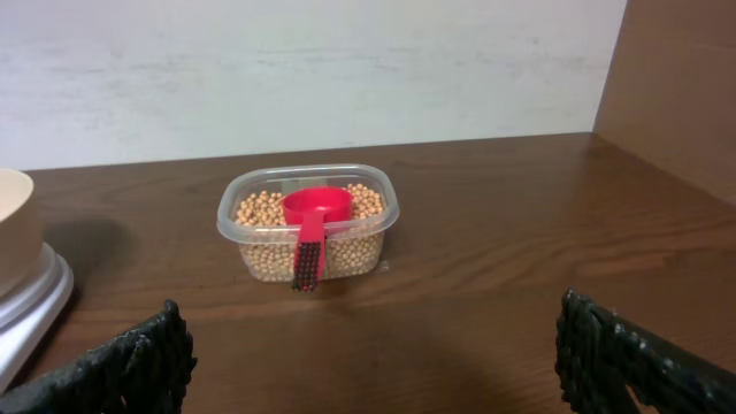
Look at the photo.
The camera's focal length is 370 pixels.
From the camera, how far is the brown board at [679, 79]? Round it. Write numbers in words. Fifty-three centimetres
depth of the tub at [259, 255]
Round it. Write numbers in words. Thirty-two centimetres
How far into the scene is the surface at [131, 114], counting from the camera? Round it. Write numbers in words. Fifty-four centimetres
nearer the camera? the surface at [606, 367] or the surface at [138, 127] The surface at [606, 367]
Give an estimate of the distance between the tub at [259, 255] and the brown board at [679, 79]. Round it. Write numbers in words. Sixty-three centimetres
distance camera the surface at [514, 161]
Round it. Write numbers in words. Fifty-seven centimetres
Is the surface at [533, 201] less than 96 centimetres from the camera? Yep
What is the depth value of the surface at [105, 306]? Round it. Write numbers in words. Thirty-two centimetres
